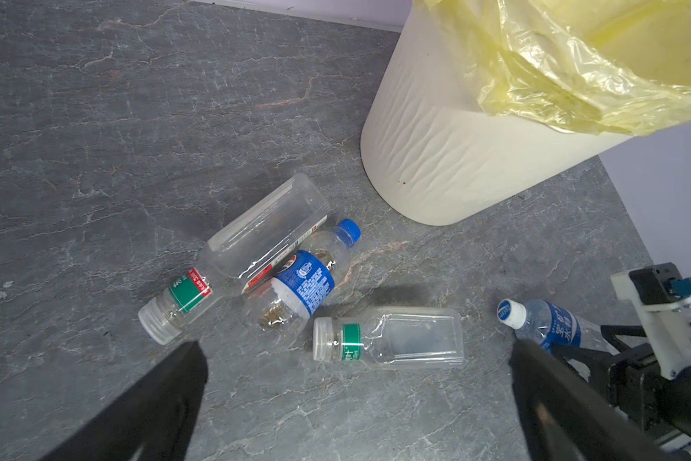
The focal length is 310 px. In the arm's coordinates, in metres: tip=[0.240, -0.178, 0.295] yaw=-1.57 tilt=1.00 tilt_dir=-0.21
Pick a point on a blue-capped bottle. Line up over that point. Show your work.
Blue-capped bottle: pixel (304, 281)
Spot straight below the gripper: (266, 367)
Offset right in the image ≈ 0.024 m
Offset up in the image ≈ 0.073 m
Image right, in the arm's axes = (cos(yaw), sin(yaw)) = (cos(-1.57), sin(-1.57)) = (0.001, -1.000)
Image up, in the arm's axes = (-sin(yaw), cos(yaw)) = (1.000, 0.001)
Move = offset right × image right + offset up × image up = 0.024 × (0.001, -1.000) + 0.073 × (1.000, 0.001) = (0.073, -0.024) m
New position = tip + move = (0.240, -0.178) + (0.073, -0.024) = (0.313, -0.202) m
Length of the move = √(0.073² + (-0.024)²) = 0.077 m
Lined up before moving (within 0.02 m)? 0.077 ≥ 0.02, so no
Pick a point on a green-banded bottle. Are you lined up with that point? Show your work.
Green-banded bottle: pixel (397, 338)
Spot straight below the gripper: (266, 367)
Offset right in the image ≈ 0.127 m
Offset up in the image ≈ 0.024 m
Image right, in the arm's axes = (cos(yaw), sin(yaw)) = (cos(-1.57), sin(-1.57)) = (0.001, -1.000)
Image up, in the arm's axes = (-sin(yaw), cos(yaw)) = (1.000, 0.001)
Move = offset right × image right + offset up × image up = 0.127 × (0.001, -1.000) + 0.024 × (1.000, 0.001) = (0.024, -0.127) m
New position = tip + move = (0.240, -0.178) + (0.024, -0.127) = (0.264, -0.305) m
Length of the move = √(0.024² + (-0.127)²) = 0.129 m
Lined up (within 0.02 m)? 0.129 ≥ 0.02, so no
